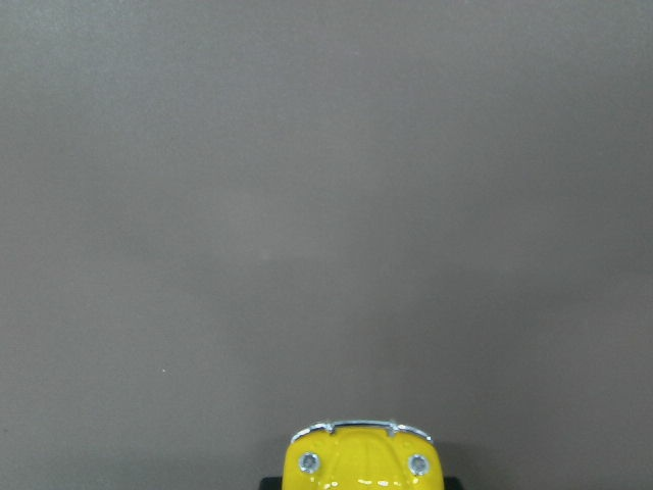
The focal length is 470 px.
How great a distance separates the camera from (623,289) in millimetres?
190

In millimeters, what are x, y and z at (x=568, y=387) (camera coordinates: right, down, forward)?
(98, 57, 192)

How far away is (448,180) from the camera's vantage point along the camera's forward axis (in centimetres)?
19.0

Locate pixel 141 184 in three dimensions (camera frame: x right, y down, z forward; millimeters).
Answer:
(-76, -26, 194)

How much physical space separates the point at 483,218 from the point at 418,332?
53 millimetres

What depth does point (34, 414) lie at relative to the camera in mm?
199

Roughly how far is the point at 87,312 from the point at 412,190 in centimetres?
14.3

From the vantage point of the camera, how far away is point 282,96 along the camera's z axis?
191mm

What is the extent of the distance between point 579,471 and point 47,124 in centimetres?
26.0

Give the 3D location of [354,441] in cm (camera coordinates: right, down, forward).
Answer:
(0.8, 5.7, 13.8)

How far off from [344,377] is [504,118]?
4.83 inches

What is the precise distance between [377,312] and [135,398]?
0.107 metres

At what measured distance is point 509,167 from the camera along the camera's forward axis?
0.190 m

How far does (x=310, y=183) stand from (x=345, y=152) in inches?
0.73

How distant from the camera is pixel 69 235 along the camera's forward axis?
196 mm

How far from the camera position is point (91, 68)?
0.193 m

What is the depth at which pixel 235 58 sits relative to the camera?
0.627 feet

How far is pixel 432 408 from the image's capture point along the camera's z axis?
19.4 cm
